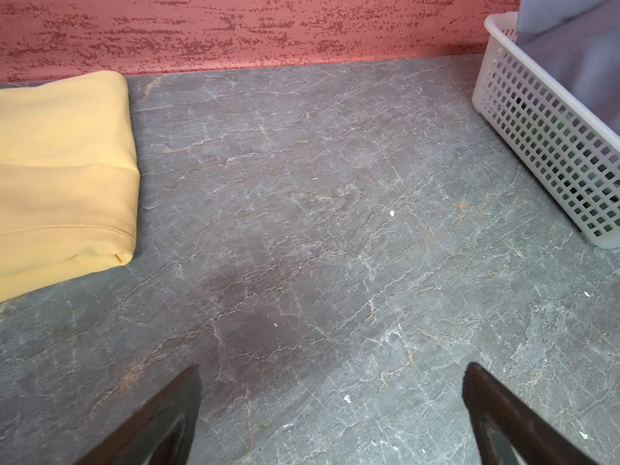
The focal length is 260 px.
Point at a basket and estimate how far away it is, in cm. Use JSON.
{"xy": [548, 138], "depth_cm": 33.0}
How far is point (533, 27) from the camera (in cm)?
33.9
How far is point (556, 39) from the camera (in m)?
0.329
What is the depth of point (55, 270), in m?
0.204
